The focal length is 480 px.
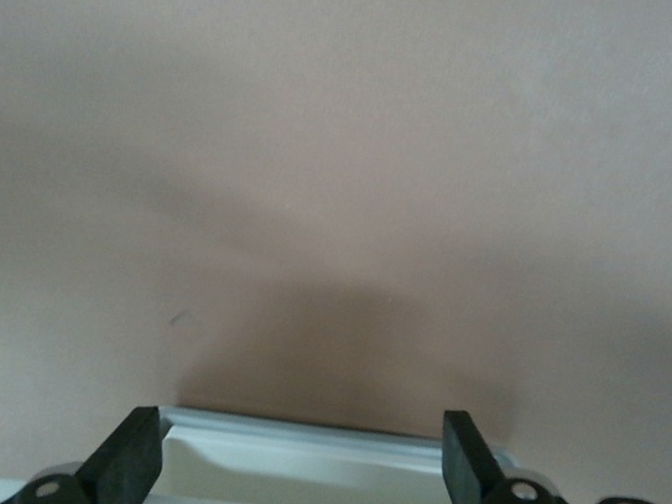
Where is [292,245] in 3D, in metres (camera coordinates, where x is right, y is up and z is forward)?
(-0.030, 0.004, 0.334)

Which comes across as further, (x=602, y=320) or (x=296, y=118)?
(x=602, y=320)

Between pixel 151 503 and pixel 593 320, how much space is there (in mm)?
320

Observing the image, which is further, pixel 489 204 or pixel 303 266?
pixel 303 266

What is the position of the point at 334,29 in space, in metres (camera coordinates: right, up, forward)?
(-0.001, 0.134, 0.288)

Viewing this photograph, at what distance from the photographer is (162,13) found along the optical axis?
0.957ft

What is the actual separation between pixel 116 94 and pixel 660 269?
0.377 meters

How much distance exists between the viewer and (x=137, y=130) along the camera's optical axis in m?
0.316

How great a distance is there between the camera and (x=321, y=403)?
1.230ft

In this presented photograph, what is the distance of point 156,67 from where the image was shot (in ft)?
0.991

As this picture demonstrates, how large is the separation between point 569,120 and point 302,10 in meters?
0.176

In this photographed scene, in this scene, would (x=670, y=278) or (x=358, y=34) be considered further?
(x=670, y=278)

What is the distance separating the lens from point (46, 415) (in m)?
0.399

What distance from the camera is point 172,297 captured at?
1.163 ft

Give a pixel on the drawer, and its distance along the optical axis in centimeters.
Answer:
[317, 447], 36.3 centimeters

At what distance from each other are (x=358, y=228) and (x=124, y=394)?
0.237 meters

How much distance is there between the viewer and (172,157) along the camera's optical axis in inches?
12.61

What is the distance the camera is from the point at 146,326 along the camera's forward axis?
1.194 feet
